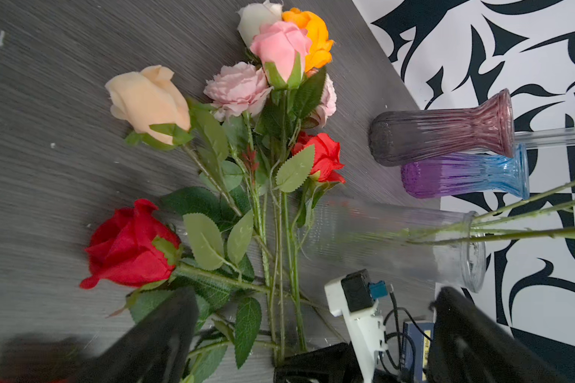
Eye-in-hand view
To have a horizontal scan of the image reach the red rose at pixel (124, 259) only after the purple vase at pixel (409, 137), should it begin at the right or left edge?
right

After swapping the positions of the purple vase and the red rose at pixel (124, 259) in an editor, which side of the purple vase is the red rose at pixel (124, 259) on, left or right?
right

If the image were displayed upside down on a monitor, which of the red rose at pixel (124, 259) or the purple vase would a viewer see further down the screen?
the purple vase

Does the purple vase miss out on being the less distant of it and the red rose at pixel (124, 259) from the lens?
yes

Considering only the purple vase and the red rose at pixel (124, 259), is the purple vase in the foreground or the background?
the background

